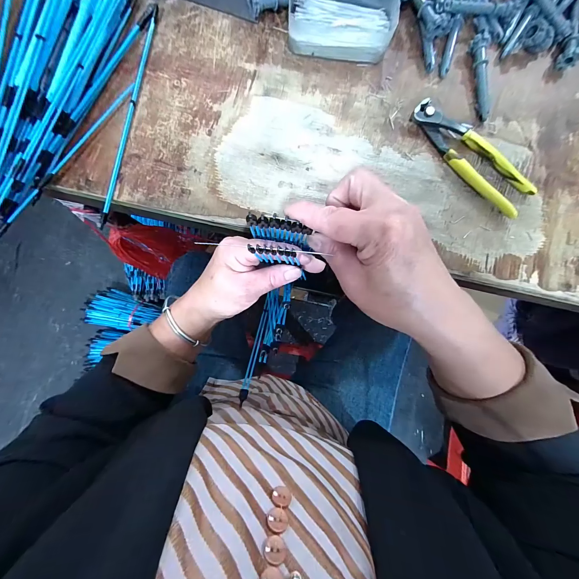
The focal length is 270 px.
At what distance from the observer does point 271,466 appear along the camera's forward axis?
18.4 cm

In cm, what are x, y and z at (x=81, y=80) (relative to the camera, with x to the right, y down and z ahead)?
(-21.9, -22.0, 28.2)

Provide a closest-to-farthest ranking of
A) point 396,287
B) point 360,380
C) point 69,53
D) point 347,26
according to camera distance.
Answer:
point 396,287 < point 69,53 < point 347,26 < point 360,380

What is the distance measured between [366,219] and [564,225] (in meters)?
0.330

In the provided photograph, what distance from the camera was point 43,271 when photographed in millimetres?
1054

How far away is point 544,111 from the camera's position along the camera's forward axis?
33.3cm

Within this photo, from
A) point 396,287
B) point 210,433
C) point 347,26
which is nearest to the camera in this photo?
point 396,287

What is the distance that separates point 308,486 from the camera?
0.568ft

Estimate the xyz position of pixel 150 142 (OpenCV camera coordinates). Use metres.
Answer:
(-0.156, -0.165, 0.300)

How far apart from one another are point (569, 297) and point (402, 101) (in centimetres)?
30.0

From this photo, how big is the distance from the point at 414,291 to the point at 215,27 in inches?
15.27

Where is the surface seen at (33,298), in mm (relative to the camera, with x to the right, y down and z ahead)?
(-1015, 34, 1060)

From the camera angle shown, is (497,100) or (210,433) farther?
(497,100)

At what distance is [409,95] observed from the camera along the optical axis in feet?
1.061

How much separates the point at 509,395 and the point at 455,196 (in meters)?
0.229

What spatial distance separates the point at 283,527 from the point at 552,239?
1.325ft

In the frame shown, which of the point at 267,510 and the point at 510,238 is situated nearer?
the point at 267,510

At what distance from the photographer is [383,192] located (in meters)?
0.168

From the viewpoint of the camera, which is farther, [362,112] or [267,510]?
[362,112]

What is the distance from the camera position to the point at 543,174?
323 millimetres

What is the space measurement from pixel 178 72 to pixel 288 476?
0.418 m

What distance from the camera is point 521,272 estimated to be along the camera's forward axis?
30.5cm

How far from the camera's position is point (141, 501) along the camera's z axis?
0.489 feet
